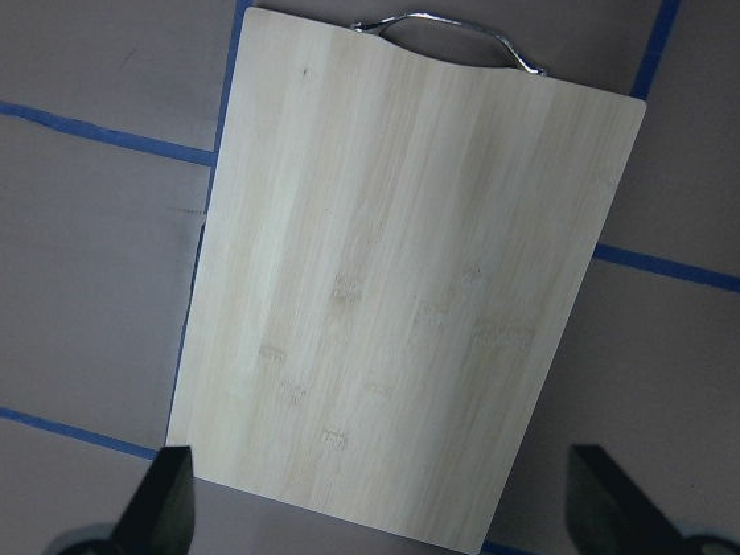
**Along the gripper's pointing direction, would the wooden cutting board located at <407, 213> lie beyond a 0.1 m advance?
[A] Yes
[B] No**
A

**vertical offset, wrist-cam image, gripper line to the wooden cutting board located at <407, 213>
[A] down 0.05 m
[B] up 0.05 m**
B

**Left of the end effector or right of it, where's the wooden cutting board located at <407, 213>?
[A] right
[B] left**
A

